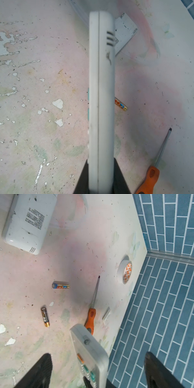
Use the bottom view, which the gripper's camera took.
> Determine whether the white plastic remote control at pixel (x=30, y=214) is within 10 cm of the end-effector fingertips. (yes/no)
No.
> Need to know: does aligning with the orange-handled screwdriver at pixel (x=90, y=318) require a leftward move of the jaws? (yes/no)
Yes.
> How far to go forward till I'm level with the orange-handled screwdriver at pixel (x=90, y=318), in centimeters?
26.0 cm.
